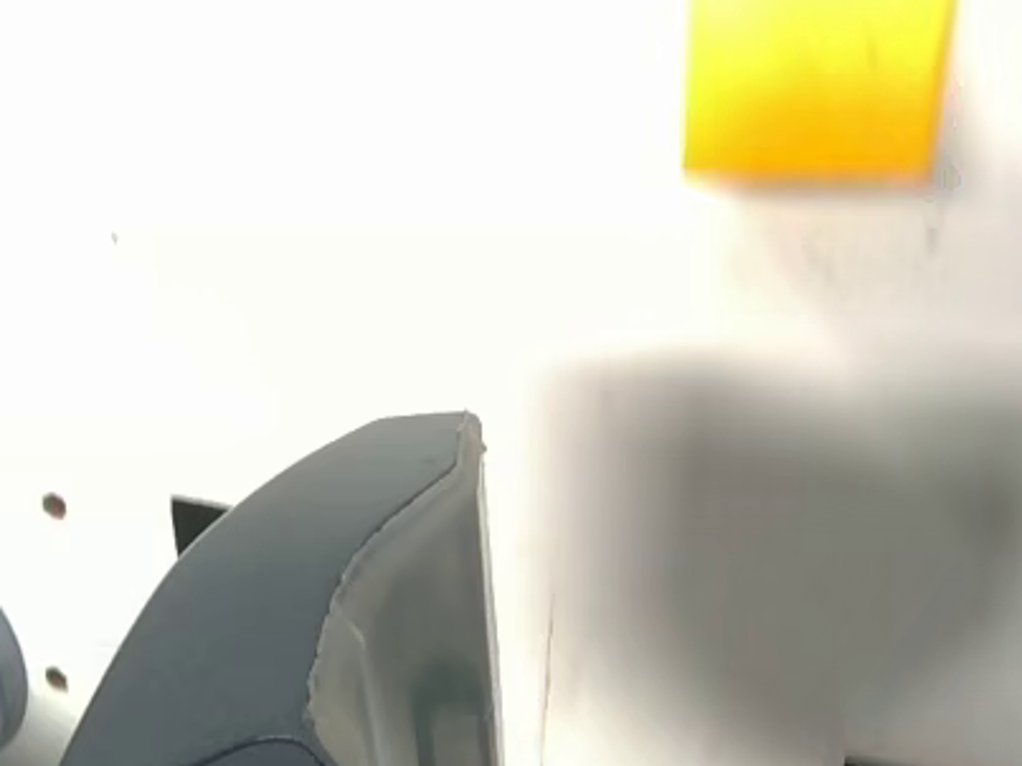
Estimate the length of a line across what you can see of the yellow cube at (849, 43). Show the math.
Real span: about 3.8 cm
Endpoints: (691, 43), (947, 43)
Apparent span = 947 - 691 = 256 px
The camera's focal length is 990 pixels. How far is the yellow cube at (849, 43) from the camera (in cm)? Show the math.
Depth = focal length * real span / apparent span = 990 * 3.8 / 256 = 14.7 cm
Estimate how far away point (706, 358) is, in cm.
22.0
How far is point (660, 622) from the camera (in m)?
0.253
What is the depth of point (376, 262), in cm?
23.3
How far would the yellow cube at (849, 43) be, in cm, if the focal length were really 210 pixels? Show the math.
Depth = focal length * real span / apparent span = 210 * 3.8 / 256 = 3.1 cm
